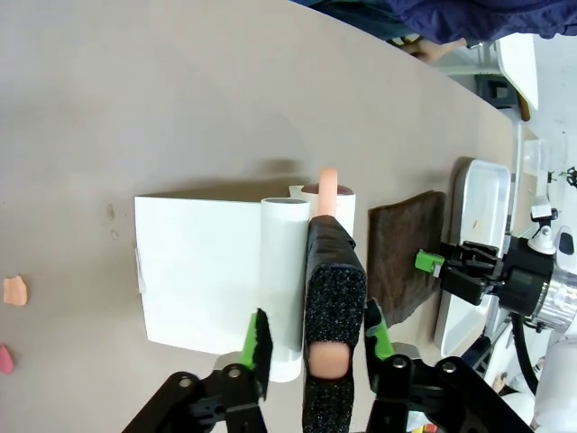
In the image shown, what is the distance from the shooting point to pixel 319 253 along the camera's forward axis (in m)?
0.119

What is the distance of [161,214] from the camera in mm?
192

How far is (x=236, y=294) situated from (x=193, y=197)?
0.248 feet

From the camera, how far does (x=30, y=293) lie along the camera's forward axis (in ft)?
0.514

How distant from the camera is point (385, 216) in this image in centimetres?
35.2

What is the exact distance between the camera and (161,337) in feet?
0.684

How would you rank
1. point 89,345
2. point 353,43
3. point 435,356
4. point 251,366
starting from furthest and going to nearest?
point 435,356 > point 353,43 > point 89,345 > point 251,366

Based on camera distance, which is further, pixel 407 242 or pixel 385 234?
pixel 407 242

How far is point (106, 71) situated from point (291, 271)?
0.164 meters

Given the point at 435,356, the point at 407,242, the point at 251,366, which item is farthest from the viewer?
the point at 435,356

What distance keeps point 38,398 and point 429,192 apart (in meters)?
0.483

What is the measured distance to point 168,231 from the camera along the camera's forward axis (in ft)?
0.635

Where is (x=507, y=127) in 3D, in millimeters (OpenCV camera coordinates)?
(545, -234, 669)

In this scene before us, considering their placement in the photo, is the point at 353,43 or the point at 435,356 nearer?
the point at 353,43

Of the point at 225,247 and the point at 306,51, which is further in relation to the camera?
the point at 306,51

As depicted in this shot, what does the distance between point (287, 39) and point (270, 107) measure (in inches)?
2.48

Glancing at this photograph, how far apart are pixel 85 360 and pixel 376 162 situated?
32.5 cm

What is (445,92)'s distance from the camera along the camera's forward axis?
425mm

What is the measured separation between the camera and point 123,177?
187mm

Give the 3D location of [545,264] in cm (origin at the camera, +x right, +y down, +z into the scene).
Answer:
(31.5, 5.3, 31.2)

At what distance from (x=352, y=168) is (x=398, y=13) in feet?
0.690

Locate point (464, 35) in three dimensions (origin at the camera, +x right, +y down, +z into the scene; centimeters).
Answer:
(22.6, -23.8, 33.0)

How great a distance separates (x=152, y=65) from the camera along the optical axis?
0.184 metres
